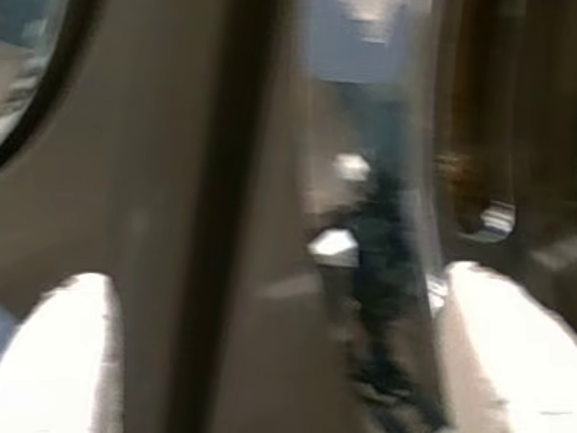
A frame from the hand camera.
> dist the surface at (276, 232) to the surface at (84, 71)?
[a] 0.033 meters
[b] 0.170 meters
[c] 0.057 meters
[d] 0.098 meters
b
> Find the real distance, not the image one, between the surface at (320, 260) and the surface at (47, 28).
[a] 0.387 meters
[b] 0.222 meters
b
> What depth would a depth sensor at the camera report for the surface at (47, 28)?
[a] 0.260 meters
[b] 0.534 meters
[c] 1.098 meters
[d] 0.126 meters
b
